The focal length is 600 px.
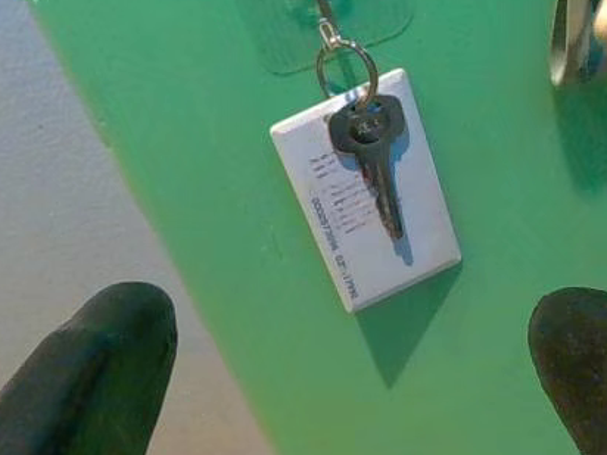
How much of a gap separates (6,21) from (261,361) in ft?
0.539

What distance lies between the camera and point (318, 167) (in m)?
0.200

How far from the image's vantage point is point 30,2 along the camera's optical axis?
7.95 inches

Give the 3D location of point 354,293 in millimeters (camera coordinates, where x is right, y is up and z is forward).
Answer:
(19, -26, 225)

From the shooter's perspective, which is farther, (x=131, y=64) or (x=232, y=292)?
(x=232, y=292)

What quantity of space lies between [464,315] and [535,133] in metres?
0.079

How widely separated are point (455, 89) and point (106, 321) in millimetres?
151

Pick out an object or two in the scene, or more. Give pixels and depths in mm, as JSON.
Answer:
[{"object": "white tag", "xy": [366, 209], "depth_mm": 209}]

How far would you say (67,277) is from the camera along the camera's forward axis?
0.264 metres

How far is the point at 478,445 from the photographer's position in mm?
278

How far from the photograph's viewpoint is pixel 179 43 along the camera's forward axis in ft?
0.656

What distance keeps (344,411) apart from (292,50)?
0.165m

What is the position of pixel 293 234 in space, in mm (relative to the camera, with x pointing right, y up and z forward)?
(-4, -4, 229)

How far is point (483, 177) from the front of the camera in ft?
0.693

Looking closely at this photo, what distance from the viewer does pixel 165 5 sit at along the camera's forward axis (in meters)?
0.195

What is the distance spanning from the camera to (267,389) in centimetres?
27.3

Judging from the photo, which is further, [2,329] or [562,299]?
[2,329]
